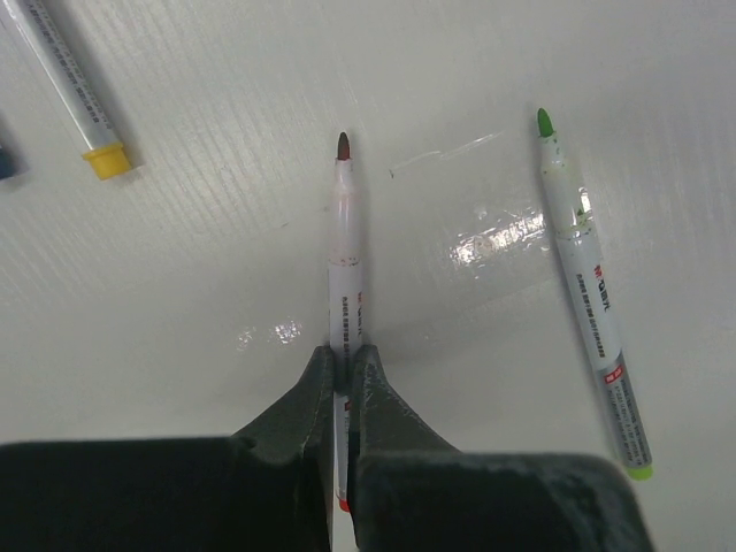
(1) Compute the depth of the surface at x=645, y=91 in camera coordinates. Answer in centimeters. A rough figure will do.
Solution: That's 12 cm.
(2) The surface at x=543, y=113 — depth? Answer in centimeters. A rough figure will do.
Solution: The depth is 11 cm.
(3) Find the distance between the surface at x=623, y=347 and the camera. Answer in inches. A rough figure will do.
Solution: Depth: 6 in.
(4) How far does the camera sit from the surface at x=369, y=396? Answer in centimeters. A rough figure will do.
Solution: Close to 10 cm.
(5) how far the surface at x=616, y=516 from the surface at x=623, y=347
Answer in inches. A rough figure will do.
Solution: About 5 in.
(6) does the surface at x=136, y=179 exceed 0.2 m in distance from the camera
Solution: Nope
